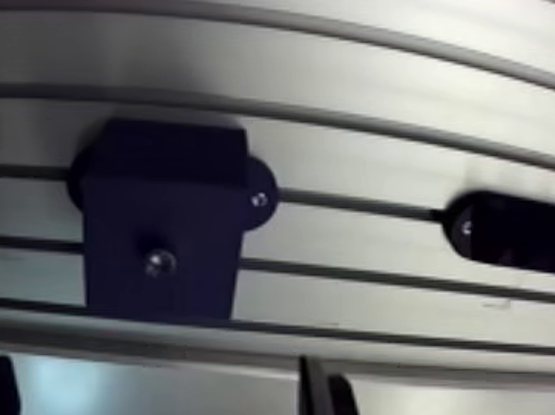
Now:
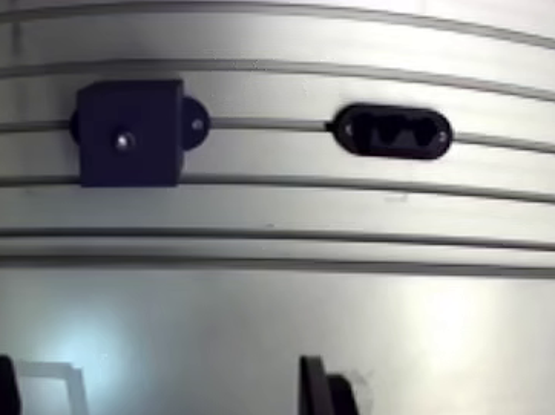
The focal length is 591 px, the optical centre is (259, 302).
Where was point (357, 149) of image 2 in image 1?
[471, 251]
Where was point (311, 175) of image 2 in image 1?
[401, 272]
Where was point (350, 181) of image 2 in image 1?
[447, 282]
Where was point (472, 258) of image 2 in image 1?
out of view
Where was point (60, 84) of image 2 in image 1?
[52, 117]
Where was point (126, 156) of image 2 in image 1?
[161, 280]
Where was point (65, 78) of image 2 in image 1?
[59, 108]
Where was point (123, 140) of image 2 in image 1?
[157, 259]
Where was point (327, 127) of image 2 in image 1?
[435, 216]
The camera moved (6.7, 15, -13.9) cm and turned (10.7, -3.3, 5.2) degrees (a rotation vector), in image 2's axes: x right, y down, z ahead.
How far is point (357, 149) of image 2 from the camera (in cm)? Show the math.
In image 1: (471, 251)
Lens distortion: too large to triangulate
Estimated depth ~ 47.9 cm
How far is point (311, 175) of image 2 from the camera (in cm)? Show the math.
In image 1: (401, 272)
Lens distortion: small
With the camera's turn undone = (401, 272) rotated by (-10.7, 3.3, -5.2) degrees = (440, 368)
Parallax in y = 368 - 175 = 193 px
Pixels from centre = 368 - 302 = 66 px
Depth = (focal length * move down - pixels from centre * move ahead) / parallax = (591 * 15 - 66 * (-13.9)) / 193 = (8865 - (-917.4)) / 193 = 9782.4 / 193 = 50.7 cm
